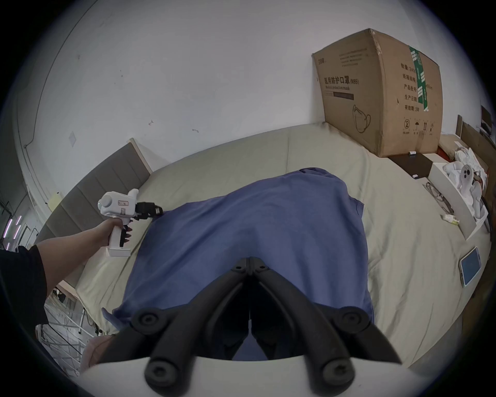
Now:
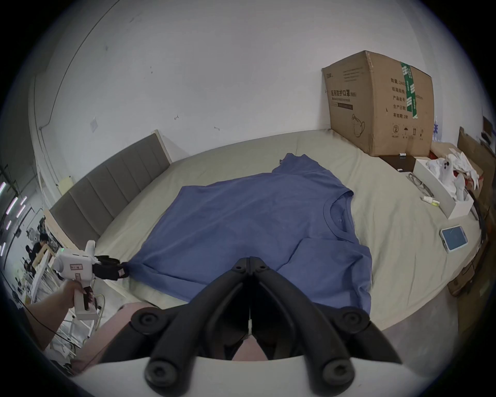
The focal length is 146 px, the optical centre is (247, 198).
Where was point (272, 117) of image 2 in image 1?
[258, 113]
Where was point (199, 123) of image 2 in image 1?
[175, 127]
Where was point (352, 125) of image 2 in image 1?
[354, 118]
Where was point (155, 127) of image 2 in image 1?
[130, 136]
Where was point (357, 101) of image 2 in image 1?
[359, 89]
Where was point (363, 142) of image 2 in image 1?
[369, 140]
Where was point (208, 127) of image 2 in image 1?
[185, 129]
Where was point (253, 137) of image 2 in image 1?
[237, 137]
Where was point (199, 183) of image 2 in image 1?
[173, 204]
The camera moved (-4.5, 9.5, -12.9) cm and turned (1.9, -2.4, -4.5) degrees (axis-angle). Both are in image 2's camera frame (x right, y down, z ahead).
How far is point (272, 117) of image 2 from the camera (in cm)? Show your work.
Same point in image 1: (258, 113)
Lens distortion: too large to triangulate
Depth by eye ≈ 102.1 cm
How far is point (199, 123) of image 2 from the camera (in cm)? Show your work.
Same point in image 1: (175, 127)
Lens distortion: too large to triangulate
Depth by eye ≈ 110.9 cm
